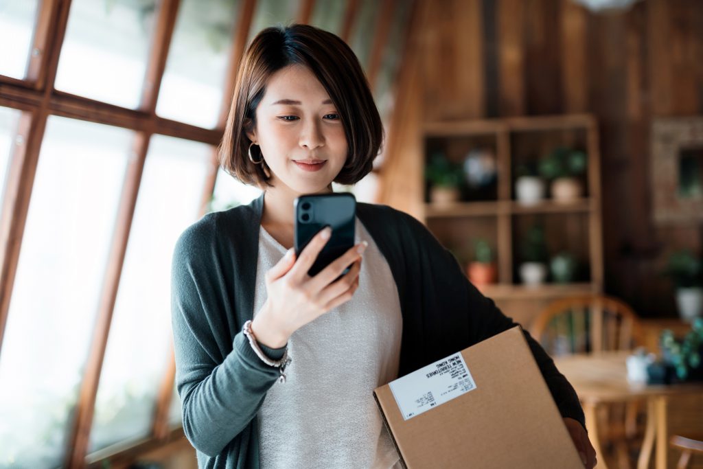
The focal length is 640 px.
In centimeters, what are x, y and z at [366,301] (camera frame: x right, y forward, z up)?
(2, 104, -11)

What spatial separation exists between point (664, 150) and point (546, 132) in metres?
0.80

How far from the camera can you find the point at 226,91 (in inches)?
114

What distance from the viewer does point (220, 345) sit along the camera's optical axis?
95cm

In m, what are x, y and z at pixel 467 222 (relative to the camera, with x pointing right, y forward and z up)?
(0.87, 4.79, 0.09)

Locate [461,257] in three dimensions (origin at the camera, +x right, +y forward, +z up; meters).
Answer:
(0.82, 4.76, -0.17)

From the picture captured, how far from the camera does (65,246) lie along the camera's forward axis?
2.28 m

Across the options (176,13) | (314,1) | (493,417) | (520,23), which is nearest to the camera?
(493,417)

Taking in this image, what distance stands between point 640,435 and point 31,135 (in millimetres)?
3443

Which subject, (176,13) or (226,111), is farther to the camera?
(226,111)

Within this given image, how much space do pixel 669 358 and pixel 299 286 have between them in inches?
96.9

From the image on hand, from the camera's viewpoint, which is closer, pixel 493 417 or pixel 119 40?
pixel 493 417

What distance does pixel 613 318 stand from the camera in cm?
427

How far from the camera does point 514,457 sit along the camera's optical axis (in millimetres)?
974

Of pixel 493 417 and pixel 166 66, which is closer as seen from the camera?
pixel 493 417

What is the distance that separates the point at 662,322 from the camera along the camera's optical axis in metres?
4.14

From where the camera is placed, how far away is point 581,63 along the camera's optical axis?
4.61 m

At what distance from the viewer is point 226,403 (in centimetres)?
86

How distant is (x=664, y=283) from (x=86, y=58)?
3968 mm

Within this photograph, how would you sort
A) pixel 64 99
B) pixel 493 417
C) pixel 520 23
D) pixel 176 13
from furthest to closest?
pixel 520 23 > pixel 176 13 > pixel 64 99 > pixel 493 417

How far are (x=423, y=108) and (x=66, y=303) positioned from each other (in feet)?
10.6

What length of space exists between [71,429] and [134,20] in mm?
1590

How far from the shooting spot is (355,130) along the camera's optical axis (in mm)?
1015
